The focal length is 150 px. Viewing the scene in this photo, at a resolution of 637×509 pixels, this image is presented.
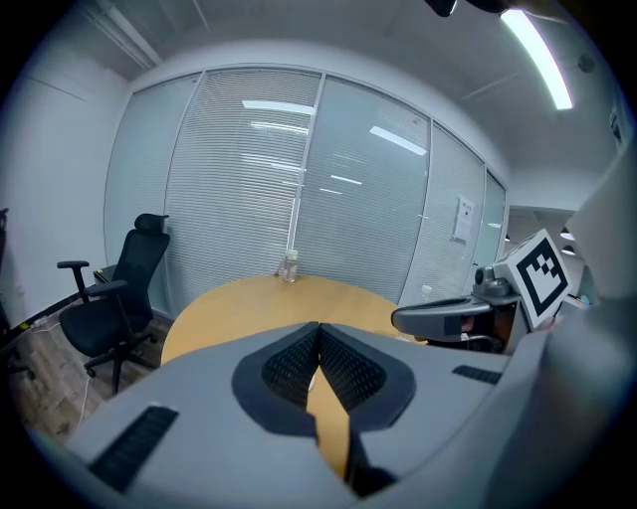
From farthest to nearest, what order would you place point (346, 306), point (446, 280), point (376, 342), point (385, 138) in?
point (446, 280) > point (385, 138) > point (346, 306) > point (376, 342)

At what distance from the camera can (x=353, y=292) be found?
0.828 m

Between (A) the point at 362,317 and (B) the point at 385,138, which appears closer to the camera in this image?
(A) the point at 362,317

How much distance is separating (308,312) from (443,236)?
59.18 inches

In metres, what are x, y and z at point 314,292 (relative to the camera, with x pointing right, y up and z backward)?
(-0.025, -0.200, -0.746)

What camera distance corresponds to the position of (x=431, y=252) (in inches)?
49.11

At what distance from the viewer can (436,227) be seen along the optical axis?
1.204 metres

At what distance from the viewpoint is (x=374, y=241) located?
112.5cm

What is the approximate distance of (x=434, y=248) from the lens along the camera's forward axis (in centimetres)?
124.6

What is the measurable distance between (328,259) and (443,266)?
1.265 m

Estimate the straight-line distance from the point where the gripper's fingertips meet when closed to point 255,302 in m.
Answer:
0.539

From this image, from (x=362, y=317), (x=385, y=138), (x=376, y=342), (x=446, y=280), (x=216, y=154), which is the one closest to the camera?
(x=376, y=342)

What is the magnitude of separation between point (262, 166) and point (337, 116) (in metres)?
0.678

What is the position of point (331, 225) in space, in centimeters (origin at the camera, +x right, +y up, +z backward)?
(9.2, 20.1, -104.8)

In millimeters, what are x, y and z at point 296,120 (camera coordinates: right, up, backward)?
(-161, 945, -855)

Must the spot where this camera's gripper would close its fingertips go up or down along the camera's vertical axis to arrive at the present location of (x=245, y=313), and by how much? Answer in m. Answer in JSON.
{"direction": "down", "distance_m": 0.160}

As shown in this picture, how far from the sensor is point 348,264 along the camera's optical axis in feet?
3.712

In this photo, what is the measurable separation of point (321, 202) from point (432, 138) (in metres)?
1.299

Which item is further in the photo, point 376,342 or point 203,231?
point 203,231

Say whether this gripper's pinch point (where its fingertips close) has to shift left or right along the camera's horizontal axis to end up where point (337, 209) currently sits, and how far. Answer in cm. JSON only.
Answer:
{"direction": "right", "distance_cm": 12.6}

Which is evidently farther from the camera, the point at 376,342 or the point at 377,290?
the point at 377,290

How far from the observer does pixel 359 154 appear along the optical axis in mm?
969

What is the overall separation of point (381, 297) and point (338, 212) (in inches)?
24.96

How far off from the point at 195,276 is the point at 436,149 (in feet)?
7.850

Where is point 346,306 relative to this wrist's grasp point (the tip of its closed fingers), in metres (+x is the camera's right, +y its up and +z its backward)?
(0.120, -0.190, -0.548)

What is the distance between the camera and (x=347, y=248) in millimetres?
1102

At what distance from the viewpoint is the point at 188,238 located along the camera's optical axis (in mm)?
899
